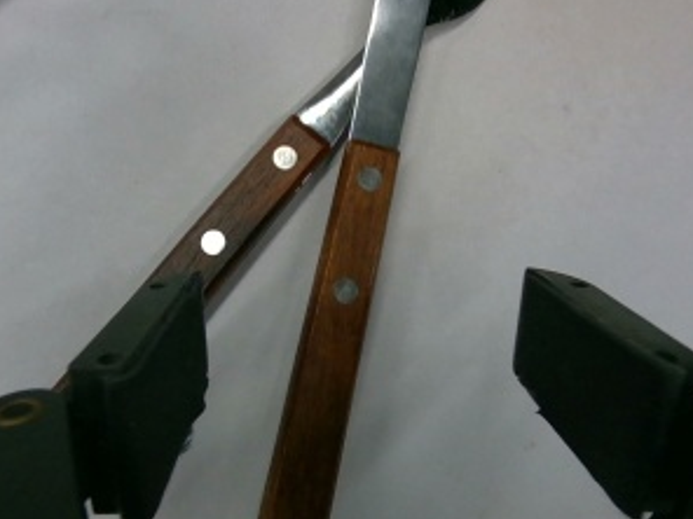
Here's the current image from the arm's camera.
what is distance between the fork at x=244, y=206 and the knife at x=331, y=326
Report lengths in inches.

The Euclidean distance from the fork at x=244, y=206 to the knife at x=331, y=326 measures 1.4 inches.

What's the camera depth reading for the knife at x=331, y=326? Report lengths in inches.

In this image, the depth of the knife at x=331, y=326 is roughly 4.7 inches.

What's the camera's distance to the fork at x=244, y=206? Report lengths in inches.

The fork at x=244, y=206 sits 4.8 inches from the camera.

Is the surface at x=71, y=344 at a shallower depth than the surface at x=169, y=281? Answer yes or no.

No.

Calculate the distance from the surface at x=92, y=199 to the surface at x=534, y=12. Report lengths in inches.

The distance of the surface at x=92, y=199 from the surface at x=534, y=12 is about 5.1 inches.

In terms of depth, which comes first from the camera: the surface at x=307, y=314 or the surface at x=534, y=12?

Comparing the surface at x=307, y=314 and the surface at x=534, y=12, the smaller distance from the camera belongs to the surface at x=307, y=314.

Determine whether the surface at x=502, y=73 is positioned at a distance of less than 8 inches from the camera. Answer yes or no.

Yes.

